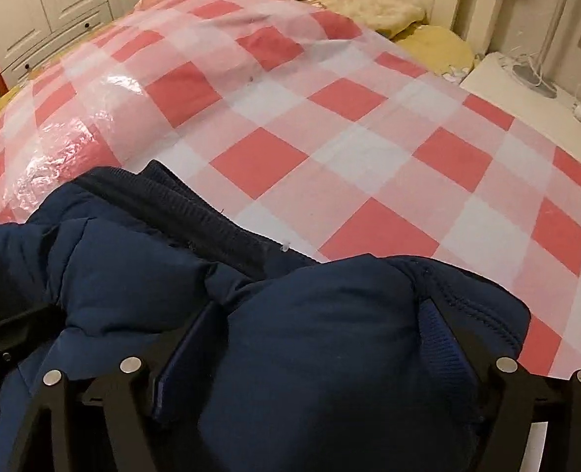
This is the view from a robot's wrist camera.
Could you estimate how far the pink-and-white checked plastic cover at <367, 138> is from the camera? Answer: roughly 222 mm
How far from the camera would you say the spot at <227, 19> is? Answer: roughly 275 mm
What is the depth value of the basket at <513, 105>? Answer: not in frame
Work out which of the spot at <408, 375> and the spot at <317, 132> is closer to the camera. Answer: the spot at <408, 375>
